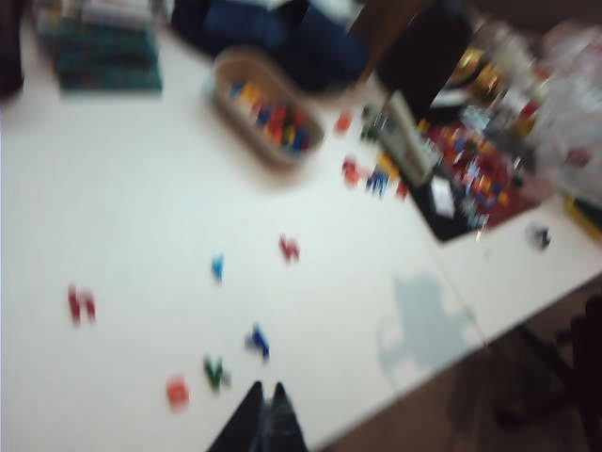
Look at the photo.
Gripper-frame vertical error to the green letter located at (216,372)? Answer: down: 275 mm
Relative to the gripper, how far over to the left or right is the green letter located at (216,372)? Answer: left: 91 mm
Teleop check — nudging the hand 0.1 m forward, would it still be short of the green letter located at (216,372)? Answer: yes
